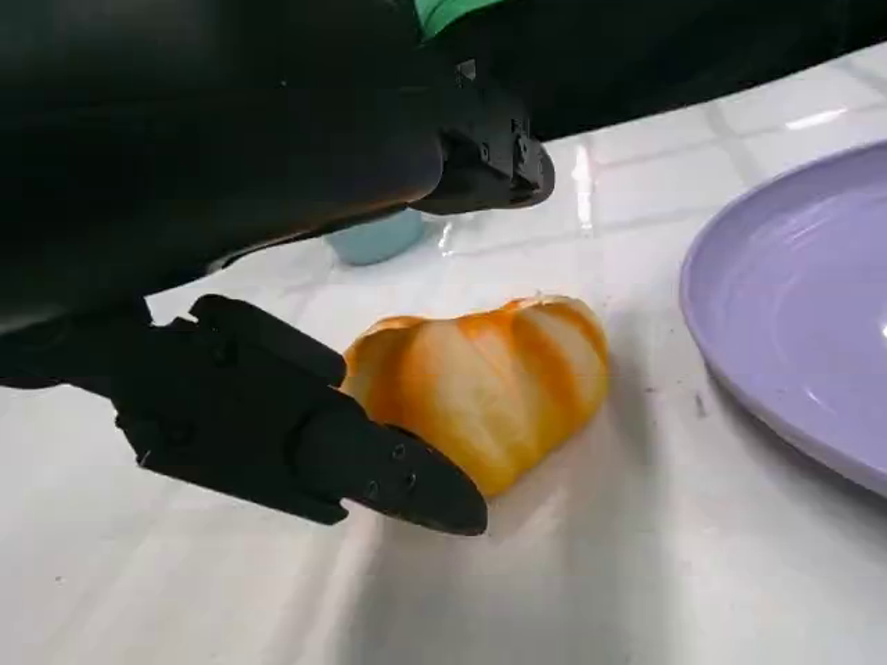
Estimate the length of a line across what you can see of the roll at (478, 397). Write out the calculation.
Physical span ≈ 5.8 cm
Endpoints: (467, 315), (492, 496)
Span in pixels = sqrt((492 - 467)^2 + (496 - 315)^2) = 183 px
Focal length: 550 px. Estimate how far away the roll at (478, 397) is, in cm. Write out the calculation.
Depth = focal length * physical span / span in pixels = 550 * 5.8 / 183 = 17.4 cm
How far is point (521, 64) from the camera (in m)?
0.567
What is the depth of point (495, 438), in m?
0.166
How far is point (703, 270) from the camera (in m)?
0.205
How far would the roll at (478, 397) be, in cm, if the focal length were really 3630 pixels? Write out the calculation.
Depth = focal length * physical span / span in pixels = 3630 * 5.8 / 183 = 115.0 cm
